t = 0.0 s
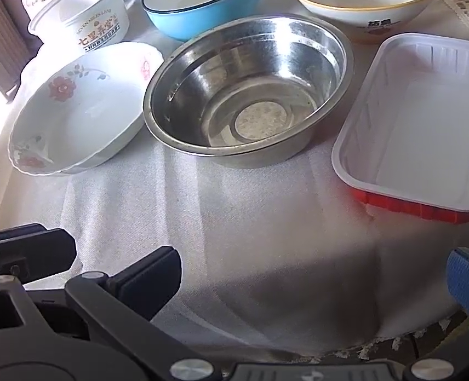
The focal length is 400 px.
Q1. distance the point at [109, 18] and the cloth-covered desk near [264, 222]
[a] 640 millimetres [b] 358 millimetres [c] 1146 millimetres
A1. b

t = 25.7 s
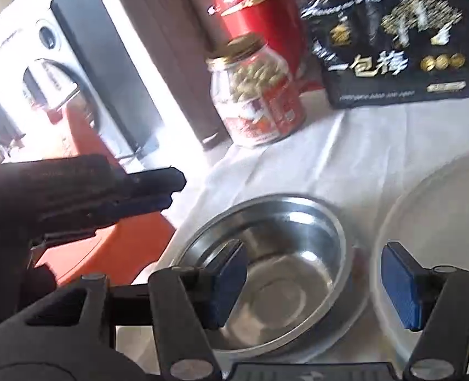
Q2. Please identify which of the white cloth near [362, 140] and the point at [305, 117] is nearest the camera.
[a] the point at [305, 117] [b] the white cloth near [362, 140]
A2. b

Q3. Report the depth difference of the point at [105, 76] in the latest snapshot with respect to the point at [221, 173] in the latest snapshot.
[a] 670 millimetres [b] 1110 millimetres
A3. b

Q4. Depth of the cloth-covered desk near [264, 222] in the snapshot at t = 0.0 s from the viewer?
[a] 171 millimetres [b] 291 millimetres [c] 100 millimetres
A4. b

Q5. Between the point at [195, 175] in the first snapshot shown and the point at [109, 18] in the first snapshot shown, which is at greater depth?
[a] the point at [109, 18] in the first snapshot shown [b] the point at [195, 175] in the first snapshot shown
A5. a

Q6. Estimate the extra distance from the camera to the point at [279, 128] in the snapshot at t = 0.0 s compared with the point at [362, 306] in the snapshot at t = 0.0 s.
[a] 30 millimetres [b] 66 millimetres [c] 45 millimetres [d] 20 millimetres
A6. b

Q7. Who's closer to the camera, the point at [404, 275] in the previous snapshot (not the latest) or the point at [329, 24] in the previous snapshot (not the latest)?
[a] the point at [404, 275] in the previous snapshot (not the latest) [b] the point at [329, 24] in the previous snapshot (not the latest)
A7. a

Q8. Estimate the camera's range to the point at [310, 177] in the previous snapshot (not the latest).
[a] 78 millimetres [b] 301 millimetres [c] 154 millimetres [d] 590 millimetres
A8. b

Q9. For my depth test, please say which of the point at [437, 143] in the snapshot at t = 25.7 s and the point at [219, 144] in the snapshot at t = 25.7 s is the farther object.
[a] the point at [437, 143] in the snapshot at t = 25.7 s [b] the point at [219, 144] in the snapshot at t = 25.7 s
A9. b

